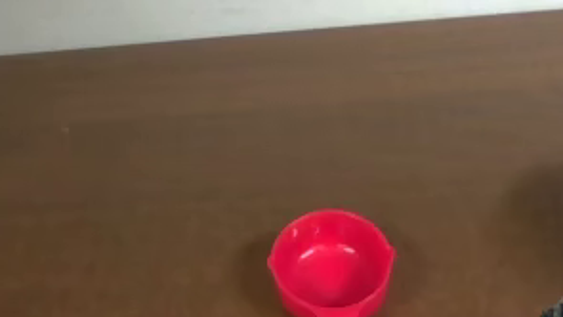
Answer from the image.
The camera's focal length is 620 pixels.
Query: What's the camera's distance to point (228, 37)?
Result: 0.608 m
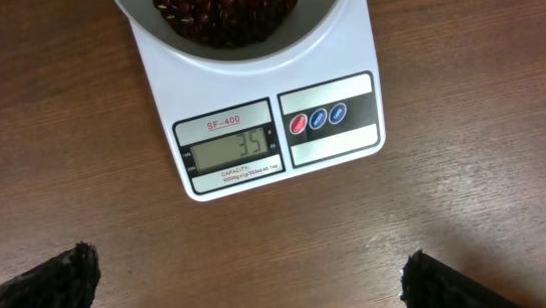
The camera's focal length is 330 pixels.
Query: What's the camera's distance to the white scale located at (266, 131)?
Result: 0.228 m
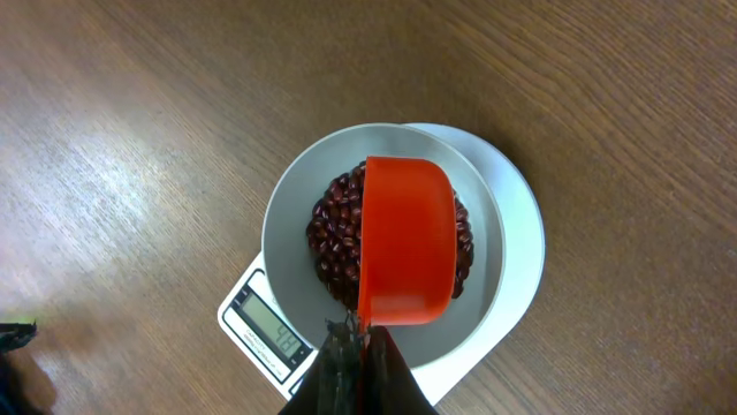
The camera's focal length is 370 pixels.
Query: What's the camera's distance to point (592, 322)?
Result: 0.233 m
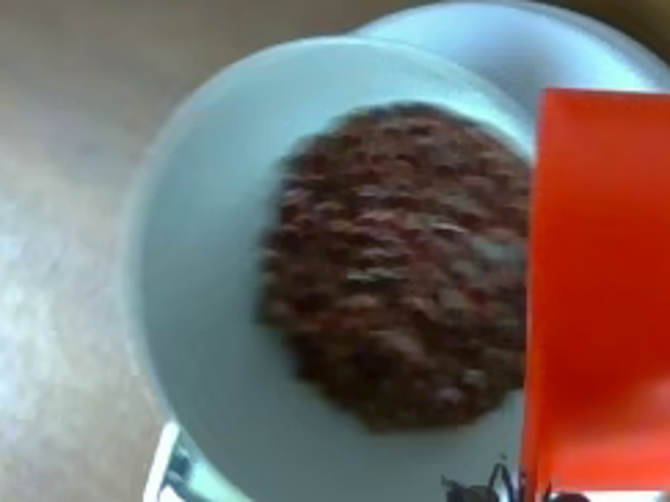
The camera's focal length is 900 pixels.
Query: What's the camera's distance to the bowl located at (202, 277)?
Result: 0.259 m
